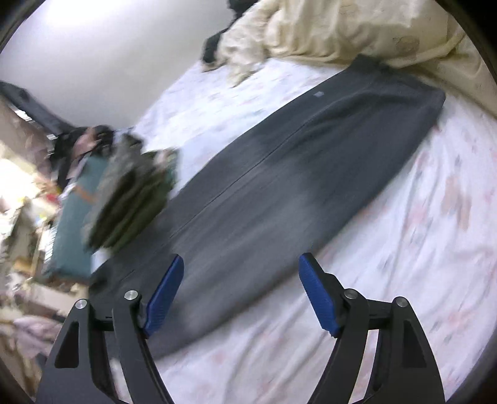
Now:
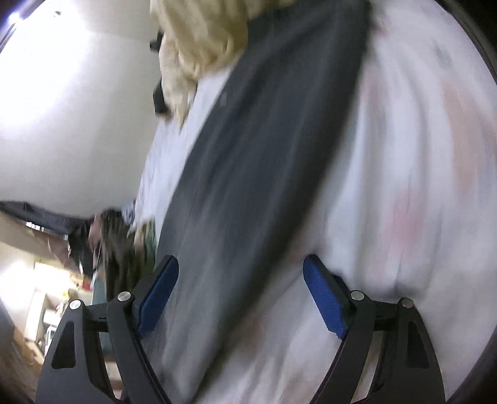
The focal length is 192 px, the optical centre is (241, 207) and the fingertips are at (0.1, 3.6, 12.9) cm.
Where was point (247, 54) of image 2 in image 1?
[348, 74]
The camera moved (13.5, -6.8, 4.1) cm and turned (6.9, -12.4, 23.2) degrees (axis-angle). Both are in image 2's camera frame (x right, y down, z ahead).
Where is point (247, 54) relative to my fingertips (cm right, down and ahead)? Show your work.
Match in image 1: (348, 74)
Lens distortion: too large to triangulate
Depth ≈ 20.9 cm
Right of the camera ≈ 0.9 cm
Down from the camera ≈ -21.6 cm
From the fingertips = (right, down, depth) - fingertips = (0.9, -21.6, 20.9) - (0.1, 3.6, 12.9) = (0.8, -25.2, 8.0) cm
Between the fingers? no
